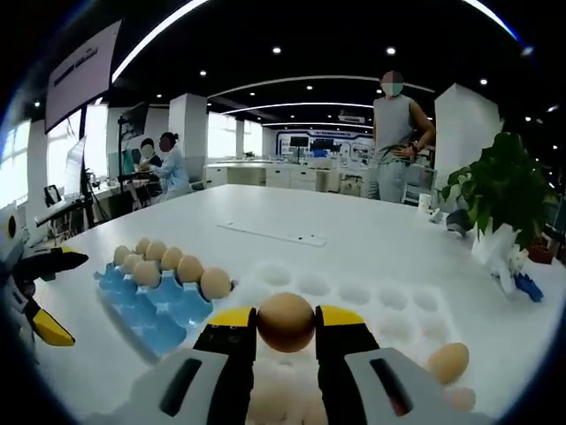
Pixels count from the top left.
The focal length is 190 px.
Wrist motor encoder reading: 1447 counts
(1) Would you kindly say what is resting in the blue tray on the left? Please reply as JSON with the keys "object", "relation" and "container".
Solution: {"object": "eggs", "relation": "in", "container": "blue tray"}
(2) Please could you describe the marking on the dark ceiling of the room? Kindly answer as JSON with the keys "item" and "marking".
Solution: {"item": "ceiling", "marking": "bright curved strips and small round spots of light"}
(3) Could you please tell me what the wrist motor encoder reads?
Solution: 1447 counts
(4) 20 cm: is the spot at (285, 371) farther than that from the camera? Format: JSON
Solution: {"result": false}
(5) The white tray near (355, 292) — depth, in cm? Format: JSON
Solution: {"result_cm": 21.6}
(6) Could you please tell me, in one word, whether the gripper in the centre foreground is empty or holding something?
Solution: Holding
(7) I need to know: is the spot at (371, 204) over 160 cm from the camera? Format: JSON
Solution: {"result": false}
